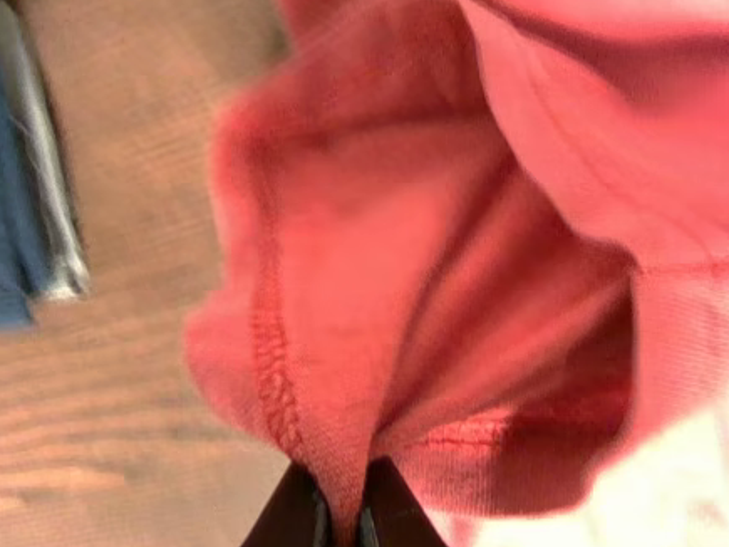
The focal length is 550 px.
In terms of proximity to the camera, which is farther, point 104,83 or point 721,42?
point 104,83

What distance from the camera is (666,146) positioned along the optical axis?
18.0cm

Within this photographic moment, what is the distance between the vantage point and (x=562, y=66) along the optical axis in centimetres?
18.1

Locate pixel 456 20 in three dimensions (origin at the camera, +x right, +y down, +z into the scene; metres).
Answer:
(0.031, -0.085, 0.185)

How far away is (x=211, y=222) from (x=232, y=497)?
4.85 inches

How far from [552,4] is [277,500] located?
0.17 m

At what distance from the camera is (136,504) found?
0.820ft

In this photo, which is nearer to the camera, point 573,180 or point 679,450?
point 573,180

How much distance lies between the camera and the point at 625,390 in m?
0.20

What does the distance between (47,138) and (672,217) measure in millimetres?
233

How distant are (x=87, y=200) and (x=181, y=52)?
0.07 metres

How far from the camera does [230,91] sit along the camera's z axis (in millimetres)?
206

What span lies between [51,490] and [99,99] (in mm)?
186

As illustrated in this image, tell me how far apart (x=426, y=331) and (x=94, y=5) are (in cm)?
17.9

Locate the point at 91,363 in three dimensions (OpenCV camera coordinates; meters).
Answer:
(-0.123, 0.040, 0.239)

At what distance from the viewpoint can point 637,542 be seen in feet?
0.71

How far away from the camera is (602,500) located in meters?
0.21

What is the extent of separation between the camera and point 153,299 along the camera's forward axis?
8.97 inches

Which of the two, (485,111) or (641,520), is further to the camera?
(641,520)

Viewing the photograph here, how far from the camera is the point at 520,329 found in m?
0.19

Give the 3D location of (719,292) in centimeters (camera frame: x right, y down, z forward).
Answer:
(11.5, 0.6, 18.0)
